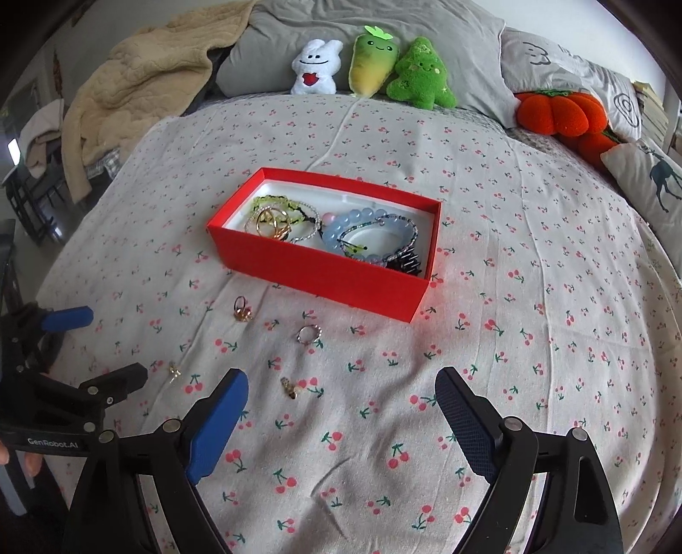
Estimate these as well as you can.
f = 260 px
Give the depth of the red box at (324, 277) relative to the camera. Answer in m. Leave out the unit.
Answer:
0.194
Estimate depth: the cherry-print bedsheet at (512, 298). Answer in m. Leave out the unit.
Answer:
0.211
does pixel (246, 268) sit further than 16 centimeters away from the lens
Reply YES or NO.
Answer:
YES
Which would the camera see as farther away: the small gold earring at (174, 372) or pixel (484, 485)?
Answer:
small gold earring at (174, 372)
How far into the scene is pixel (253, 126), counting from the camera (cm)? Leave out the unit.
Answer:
38.0
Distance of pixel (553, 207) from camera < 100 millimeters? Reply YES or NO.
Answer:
NO
